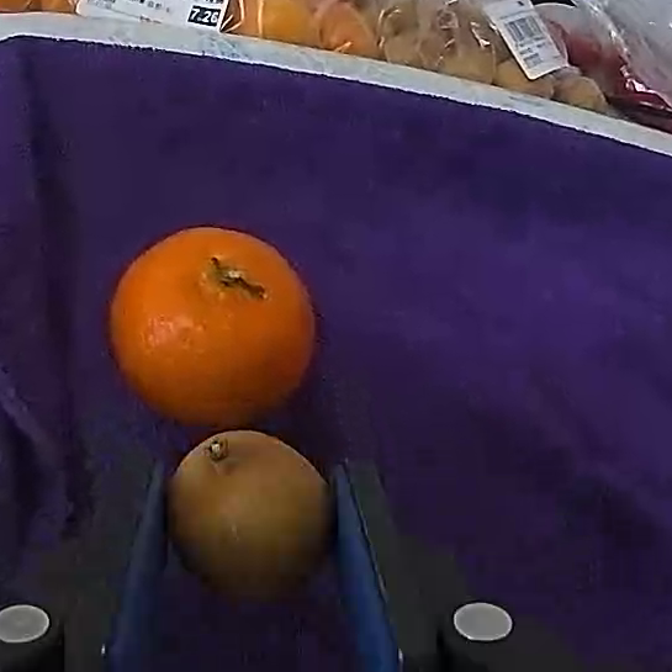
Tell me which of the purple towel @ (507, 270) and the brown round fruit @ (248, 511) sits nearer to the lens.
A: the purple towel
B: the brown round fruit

B

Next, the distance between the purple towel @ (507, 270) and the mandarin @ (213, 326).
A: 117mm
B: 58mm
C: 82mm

A

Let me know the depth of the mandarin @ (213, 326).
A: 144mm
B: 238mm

A

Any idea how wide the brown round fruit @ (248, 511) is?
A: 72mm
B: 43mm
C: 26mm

C

